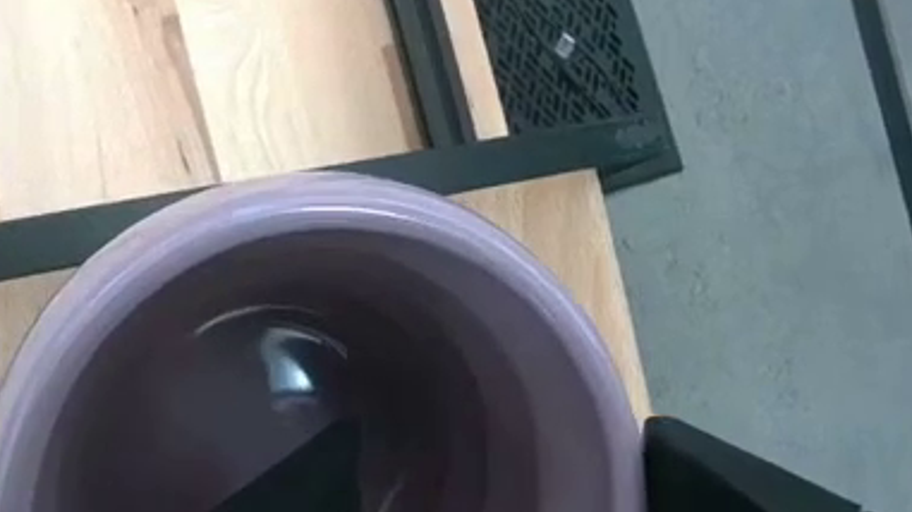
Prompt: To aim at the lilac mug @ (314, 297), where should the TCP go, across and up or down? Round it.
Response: 3cm left, 1cm up.

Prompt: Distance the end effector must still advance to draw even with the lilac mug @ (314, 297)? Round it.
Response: Approximately 3cm.

